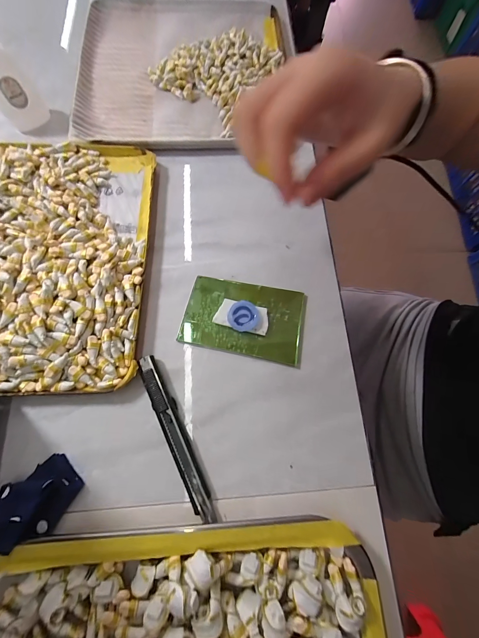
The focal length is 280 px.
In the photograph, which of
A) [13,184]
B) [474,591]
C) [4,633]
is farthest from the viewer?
[474,591]

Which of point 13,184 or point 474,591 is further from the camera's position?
point 474,591

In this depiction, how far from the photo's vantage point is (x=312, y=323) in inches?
10.03

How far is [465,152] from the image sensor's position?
0.303m

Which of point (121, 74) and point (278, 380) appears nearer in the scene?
point (278, 380)

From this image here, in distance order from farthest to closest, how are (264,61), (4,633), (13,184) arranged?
(264,61)
(13,184)
(4,633)

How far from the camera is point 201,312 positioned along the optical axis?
24.9 centimetres

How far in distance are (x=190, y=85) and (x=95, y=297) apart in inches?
10.91

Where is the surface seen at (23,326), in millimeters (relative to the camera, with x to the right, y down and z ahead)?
(-166, 6, 213)

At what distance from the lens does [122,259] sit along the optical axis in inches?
9.68

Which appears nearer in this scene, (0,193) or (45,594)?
(45,594)

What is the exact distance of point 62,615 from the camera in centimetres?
17.2

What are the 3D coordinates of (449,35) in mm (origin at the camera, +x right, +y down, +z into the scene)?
(1036, -1402, 1376)

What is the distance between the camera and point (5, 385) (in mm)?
213

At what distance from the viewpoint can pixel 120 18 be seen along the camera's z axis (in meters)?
0.352

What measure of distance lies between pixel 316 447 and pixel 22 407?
0.781 ft

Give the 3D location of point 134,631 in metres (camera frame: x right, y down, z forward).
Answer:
(-0.063, 0.186, 0.165)

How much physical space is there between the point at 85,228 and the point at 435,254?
4.148ft

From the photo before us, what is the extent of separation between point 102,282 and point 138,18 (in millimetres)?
373

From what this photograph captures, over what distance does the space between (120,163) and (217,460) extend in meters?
0.305

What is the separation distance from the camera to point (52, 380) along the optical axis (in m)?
0.215

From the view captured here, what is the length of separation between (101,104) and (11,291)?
0.803ft

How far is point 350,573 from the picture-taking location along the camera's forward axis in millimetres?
180
